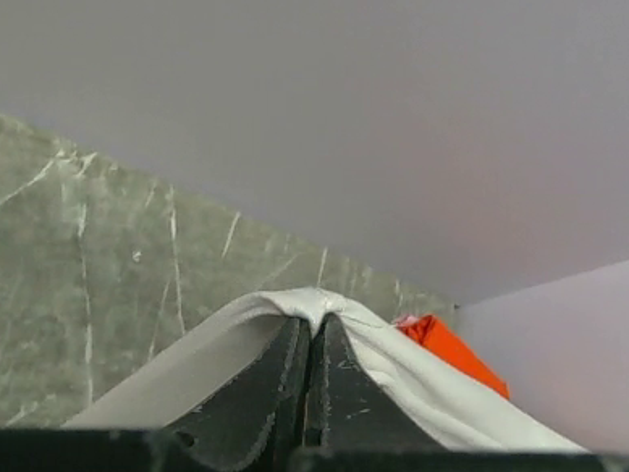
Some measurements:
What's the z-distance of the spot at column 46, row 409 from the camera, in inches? 19.4in or so.
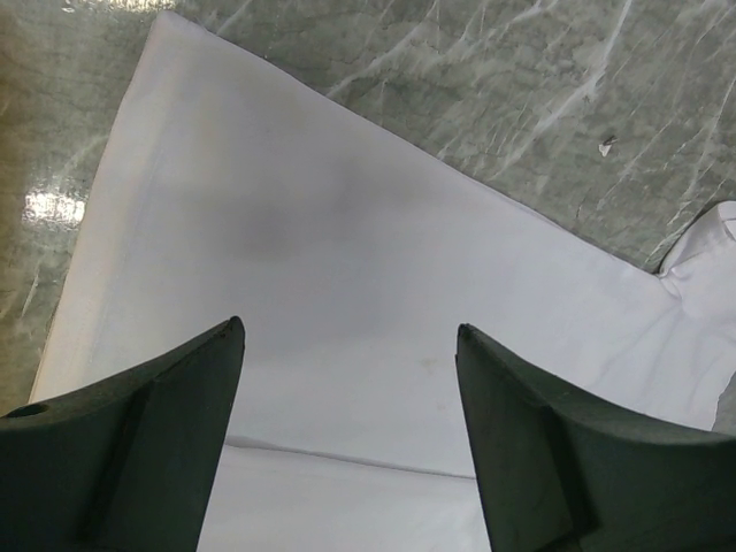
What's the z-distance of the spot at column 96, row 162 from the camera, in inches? 7.0in or so.
